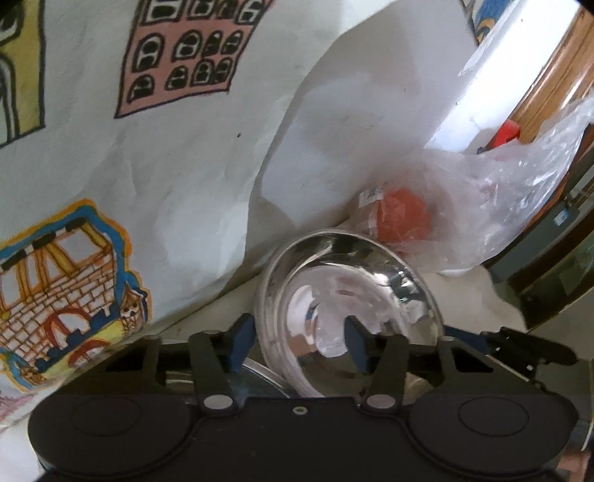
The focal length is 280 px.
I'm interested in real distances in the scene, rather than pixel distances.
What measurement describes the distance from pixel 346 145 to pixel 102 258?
0.146 meters

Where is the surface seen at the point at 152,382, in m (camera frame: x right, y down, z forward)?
(-0.040, 0.034, 0.062)

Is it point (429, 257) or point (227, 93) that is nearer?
point (227, 93)

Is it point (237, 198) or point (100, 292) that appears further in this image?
point (237, 198)

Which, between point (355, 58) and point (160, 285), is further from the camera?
point (160, 285)

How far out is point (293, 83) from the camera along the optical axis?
8.6cm

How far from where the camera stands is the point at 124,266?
91 mm

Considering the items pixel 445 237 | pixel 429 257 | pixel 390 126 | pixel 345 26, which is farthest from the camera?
pixel 429 257

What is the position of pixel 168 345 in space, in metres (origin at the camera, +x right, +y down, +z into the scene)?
(-0.046, 0.032, 0.086)

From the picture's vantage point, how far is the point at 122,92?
0.151 ft

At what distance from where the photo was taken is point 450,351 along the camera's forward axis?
82 mm

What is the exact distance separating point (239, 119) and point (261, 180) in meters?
0.046

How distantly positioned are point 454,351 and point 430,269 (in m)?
0.225

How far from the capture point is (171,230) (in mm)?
101

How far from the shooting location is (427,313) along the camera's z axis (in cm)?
21.2

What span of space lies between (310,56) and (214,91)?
0.037 m

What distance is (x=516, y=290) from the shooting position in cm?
179.9

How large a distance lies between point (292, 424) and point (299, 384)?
0.330 ft

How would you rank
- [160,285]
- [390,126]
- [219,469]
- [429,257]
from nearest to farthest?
[219,469], [160,285], [390,126], [429,257]

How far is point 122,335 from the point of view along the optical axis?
11.4 cm

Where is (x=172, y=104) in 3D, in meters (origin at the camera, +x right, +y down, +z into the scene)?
(-0.034, -0.040, 0.060)

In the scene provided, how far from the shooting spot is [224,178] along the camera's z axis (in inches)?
4.08

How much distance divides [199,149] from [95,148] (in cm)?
3.6
